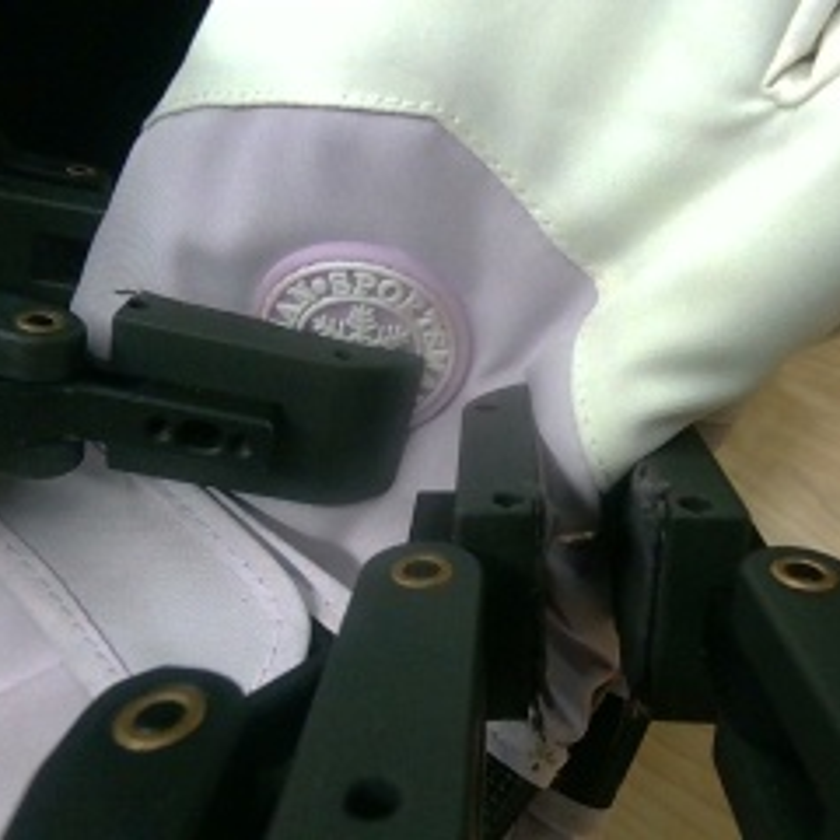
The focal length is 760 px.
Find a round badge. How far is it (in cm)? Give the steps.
Pixel: (351, 292)
Edges: (288, 255), (464, 375)
Apparent size = √((464 - 288)² + (375 - 255)²) = 213 px
Actual size ≈ 2.5 cm
Depth = focal length × actual size / apparent size = 760 × 2.5 / 213 = 8.9 cm
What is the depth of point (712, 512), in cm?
7.3
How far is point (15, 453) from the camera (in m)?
0.09
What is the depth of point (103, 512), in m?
0.11
